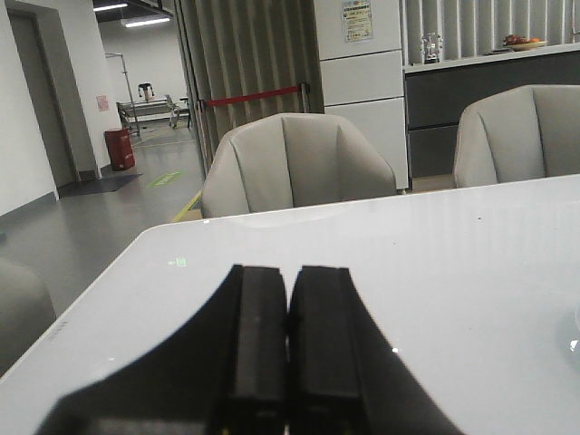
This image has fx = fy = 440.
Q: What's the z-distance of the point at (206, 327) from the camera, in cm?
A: 8.7
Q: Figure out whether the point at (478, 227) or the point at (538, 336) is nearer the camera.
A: point at (538, 336)
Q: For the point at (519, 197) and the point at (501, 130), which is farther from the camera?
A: point at (501, 130)
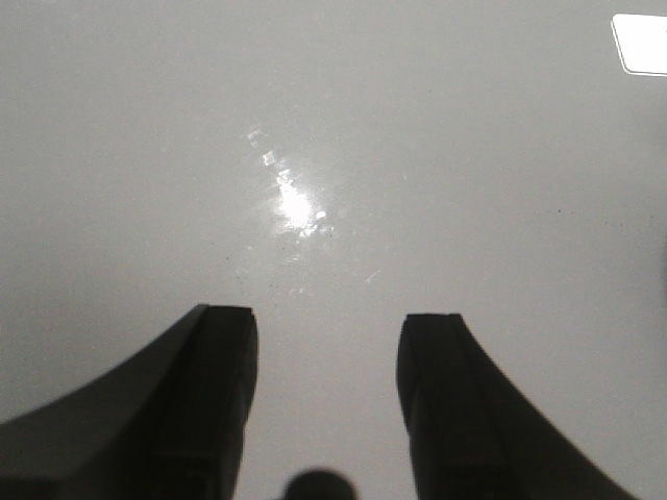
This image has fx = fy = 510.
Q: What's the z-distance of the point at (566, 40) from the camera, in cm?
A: 44.6
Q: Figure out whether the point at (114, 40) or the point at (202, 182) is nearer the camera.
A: point at (202, 182)
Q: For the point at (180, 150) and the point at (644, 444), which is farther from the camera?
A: point at (180, 150)
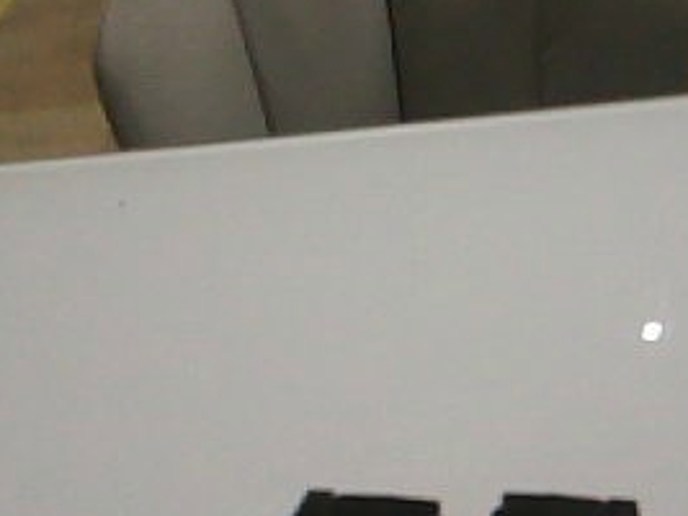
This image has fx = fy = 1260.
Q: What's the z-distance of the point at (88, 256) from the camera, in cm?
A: 75.4
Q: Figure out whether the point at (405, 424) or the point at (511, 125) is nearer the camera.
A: point at (405, 424)
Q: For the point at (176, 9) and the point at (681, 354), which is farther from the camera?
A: point at (176, 9)
